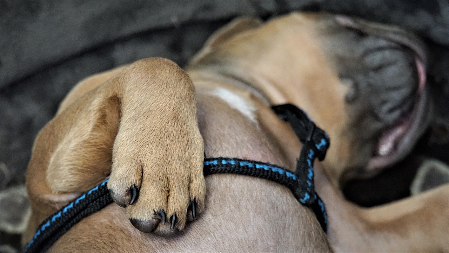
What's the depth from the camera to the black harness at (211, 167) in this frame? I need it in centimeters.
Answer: about 29.9 cm
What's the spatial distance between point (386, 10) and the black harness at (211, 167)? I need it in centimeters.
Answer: about 22.3 cm
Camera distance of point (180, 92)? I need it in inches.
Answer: about 12.2 in
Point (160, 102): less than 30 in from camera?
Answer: yes
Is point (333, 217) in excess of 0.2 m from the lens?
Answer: yes
